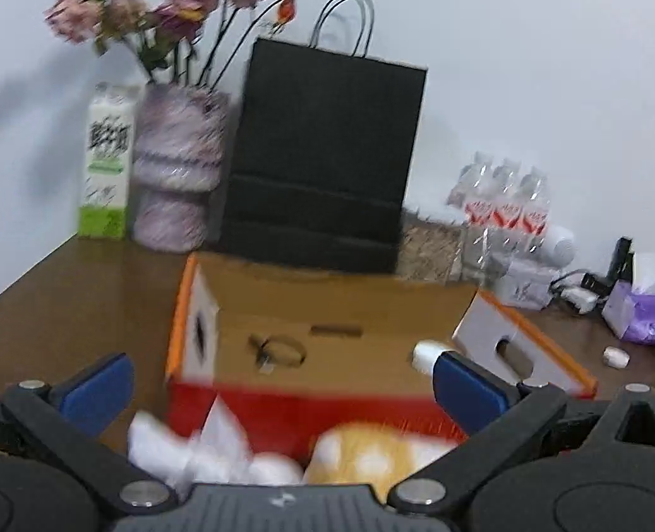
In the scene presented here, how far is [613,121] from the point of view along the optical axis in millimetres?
807

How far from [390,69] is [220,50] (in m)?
0.269

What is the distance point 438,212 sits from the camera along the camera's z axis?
72.5cm

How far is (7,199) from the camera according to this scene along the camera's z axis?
70.9 centimetres

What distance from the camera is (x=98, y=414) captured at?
11.3cm

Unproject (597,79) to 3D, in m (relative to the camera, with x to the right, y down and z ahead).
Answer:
(0.549, -0.358, 0.776)

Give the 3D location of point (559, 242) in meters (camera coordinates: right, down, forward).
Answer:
(0.431, -0.038, 0.797)

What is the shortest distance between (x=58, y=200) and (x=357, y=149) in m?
0.522

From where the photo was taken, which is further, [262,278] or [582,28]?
[582,28]

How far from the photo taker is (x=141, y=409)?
1.061 feet

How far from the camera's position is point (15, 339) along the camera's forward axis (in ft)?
1.167

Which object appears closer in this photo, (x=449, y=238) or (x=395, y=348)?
(x=395, y=348)

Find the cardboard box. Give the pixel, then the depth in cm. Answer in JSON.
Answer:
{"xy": [352, 316], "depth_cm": 51.8}

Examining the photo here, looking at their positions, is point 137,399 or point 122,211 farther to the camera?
point 122,211

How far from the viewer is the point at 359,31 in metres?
0.704

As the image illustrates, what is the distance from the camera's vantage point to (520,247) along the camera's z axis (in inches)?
31.38

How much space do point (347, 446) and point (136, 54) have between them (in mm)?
558

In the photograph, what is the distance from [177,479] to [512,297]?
2.096ft
